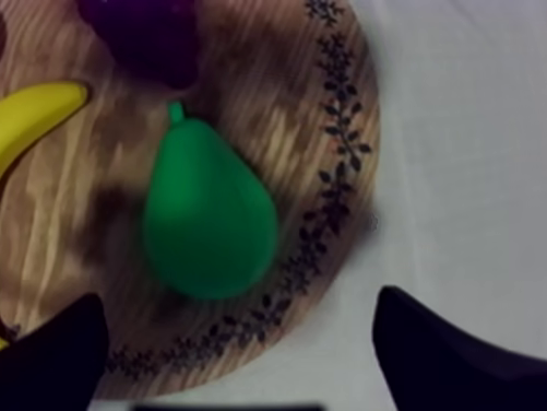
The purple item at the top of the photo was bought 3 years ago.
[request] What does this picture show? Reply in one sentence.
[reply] A gripper is above a round wooden board with a dark leafy border, which holds a green toy pear, part of a yellow banana and a dark purple bunch that looks like grapes, all on a pale cloth-like surface.
[request] Find the true width of the pear seen at x=206, y=211. (in inches) No need to be exact.
[reply] 2 inches
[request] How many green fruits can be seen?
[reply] There is one green fruit.
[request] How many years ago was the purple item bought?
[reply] It was bought 3 years ago.
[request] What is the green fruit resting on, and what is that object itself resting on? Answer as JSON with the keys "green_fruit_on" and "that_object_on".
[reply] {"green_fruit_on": "round wooden board", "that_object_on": "pale cloth-like surface"}
